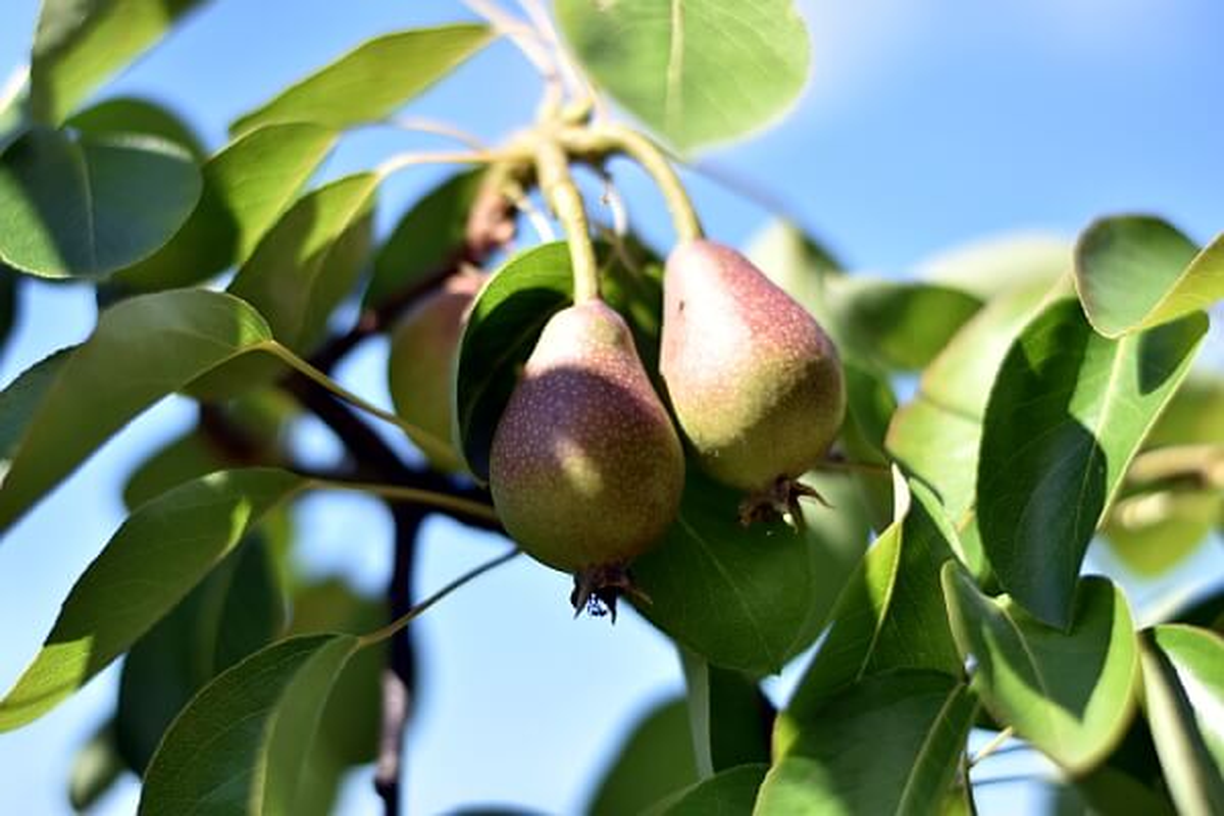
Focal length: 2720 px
What is the longest dimension of the red blushed pear @ (588, 455)? (in centimeters) Tell me briefly.
Answer:
Roughly 5.3 cm at its longest.
open gripper how much for the pear stem @ (570, 217)? (in centimeters) Tell me briefly.
Answer:
My estimate is 0.5 cm.
What's the minimum gripper opening that fits around the red blushed pear @ (588, 455)? (in centimeters) Tell me briefly.
Answer:
3.3 cm or so.
I want to know how far the green leaf @ (1067, 443) is from the camera. (in centimeters) Tell me briefly.
Answer:
It's 50.5 cm away.
Next: overall length of the pear stem @ (570, 217). (in centimeters) Tell me briefly.
Answer:
I make the pear stem @ (570, 217) about 3.4 cm.
